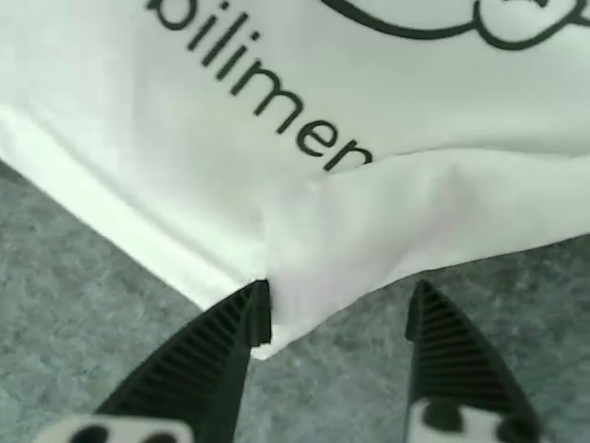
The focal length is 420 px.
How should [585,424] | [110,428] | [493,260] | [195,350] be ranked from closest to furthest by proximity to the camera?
[110,428] → [195,350] → [493,260] → [585,424]

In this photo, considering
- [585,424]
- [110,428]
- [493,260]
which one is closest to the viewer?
[110,428]

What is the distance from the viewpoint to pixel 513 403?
7.9 cm

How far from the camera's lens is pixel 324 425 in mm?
186

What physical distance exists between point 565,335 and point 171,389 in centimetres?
15.1

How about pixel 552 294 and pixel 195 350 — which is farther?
pixel 552 294

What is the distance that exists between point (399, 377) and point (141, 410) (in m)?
0.119

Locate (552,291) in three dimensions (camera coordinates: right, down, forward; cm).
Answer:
(9.5, 2.6, 15.0)

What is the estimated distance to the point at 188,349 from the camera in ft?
0.326

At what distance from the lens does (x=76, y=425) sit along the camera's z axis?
0.072 metres

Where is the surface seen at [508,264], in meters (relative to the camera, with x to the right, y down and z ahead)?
(0.075, 0.016, 0.142)

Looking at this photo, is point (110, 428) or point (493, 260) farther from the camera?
point (493, 260)

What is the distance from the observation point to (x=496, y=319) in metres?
0.157

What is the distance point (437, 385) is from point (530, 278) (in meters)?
0.085

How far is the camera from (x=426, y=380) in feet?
0.281

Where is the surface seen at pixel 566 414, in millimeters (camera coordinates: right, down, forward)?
(124, 87, 185)

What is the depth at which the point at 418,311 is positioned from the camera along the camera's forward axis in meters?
0.110

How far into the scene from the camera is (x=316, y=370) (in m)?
0.170

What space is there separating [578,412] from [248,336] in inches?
6.45

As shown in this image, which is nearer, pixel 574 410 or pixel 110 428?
pixel 110 428

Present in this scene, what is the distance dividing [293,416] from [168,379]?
0.362ft

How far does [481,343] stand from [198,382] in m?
0.064

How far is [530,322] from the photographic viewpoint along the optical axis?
0.158 meters
